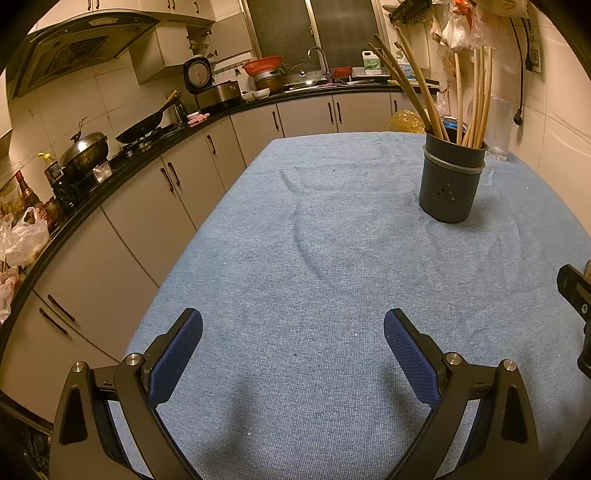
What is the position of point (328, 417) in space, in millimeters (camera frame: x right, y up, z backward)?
(23, -114, -119)

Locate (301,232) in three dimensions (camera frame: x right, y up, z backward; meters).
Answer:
(0.010, 0.017, -0.271)

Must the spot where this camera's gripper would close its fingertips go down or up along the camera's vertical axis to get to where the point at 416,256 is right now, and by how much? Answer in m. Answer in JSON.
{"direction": "up", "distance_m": 0.025}

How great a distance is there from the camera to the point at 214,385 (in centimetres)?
14.8

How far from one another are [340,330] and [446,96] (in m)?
1.452

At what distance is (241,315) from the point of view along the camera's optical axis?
197mm

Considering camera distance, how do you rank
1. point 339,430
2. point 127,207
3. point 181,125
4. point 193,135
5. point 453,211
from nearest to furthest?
point 339,430, point 453,211, point 127,207, point 193,135, point 181,125

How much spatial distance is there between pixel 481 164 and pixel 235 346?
1.015 ft

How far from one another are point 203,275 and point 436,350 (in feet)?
0.775

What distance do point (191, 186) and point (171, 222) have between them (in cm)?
24.2

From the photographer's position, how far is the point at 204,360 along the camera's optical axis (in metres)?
0.165

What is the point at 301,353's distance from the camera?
0.161 m

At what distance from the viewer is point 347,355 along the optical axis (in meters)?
0.153

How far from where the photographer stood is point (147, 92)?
112.6cm

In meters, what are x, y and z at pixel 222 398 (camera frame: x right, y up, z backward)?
(-0.055, -0.116, -0.139)

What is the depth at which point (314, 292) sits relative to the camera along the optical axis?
0.667ft

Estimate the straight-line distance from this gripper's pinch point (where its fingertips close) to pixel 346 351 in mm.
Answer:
65

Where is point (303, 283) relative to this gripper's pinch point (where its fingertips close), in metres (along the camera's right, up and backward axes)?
(0.009, -0.001, -0.082)

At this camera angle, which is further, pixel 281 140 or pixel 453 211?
pixel 281 140

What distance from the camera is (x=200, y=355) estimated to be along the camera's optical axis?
16.9 cm

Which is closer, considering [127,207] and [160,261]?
[127,207]

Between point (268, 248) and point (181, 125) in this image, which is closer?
point (268, 248)

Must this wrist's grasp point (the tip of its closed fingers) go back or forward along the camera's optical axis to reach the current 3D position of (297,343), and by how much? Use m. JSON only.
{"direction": "forward", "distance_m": 0.038}

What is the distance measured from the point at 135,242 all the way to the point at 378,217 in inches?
34.58

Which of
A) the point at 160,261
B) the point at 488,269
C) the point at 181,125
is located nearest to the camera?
the point at 488,269

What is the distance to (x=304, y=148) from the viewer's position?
493 millimetres

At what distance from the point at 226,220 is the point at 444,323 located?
0.296m
